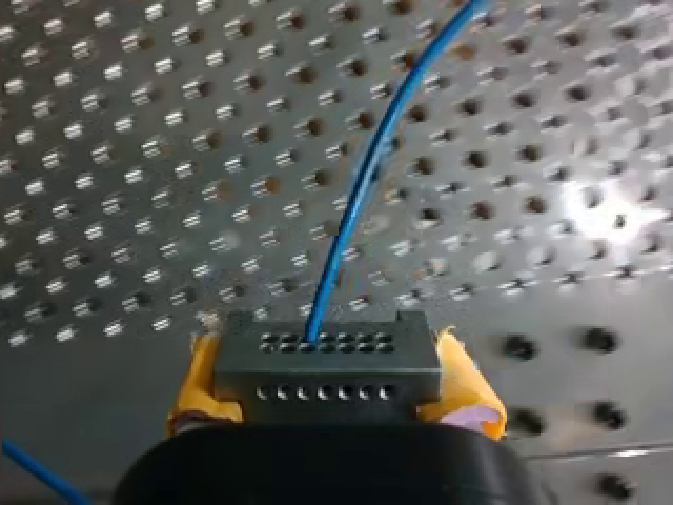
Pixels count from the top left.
Looking through the camera, point (453, 163) is about 24.3 cm away.
The direct distance between point (671, 329) and point (579, 188) works out to 6.5 cm.
The z-distance from the camera to point (579, 188) is 24.3 cm.
The distance from the camera to point (295, 179) is 24.5 cm.
Point (671, 329) has a depth from the camera of 24.6 cm.
The estimated distance from point (453, 163) to point (32, 53) is 16.7 cm.
